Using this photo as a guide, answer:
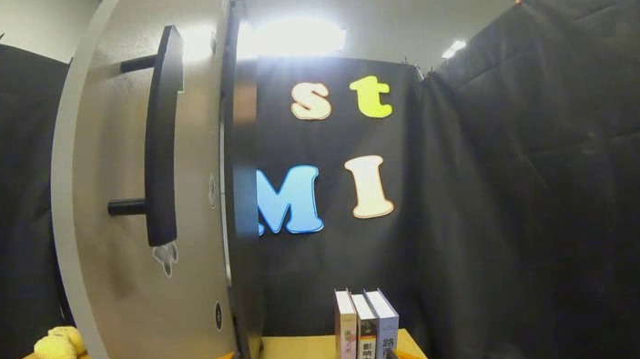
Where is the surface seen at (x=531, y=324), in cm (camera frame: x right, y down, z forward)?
(58.5, 41.0, 52.7)

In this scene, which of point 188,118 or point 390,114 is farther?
point 390,114

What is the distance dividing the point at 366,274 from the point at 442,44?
2.749 metres

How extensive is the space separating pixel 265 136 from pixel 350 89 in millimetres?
473

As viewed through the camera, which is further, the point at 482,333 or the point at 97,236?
the point at 482,333

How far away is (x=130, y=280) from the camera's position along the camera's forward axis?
0.447 ft

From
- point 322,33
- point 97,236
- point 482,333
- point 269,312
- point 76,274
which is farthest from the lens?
point 322,33

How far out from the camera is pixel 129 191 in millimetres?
150

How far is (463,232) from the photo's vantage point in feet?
2.887

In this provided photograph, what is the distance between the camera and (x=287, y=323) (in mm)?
936

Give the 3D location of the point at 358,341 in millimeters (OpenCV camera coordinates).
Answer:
(75, 340, 455)

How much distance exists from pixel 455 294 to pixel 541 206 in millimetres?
447

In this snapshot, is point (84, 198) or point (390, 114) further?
point (390, 114)

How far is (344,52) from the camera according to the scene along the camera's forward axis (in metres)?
2.778

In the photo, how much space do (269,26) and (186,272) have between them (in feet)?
8.959

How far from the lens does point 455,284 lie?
2.755 ft

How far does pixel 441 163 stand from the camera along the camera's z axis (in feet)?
3.470

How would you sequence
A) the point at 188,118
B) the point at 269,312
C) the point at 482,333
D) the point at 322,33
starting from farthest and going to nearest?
1. the point at 322,33
2. the point at 269,312
3. the point at 482,333
4. the point at 188,118

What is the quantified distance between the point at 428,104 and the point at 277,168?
73.5cm

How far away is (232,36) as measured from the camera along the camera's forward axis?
44.6 cm

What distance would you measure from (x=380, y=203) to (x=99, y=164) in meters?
1.047

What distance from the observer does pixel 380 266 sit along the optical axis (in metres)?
1.013

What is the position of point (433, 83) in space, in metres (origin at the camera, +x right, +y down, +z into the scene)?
(0.505, -0.511, 1.168)
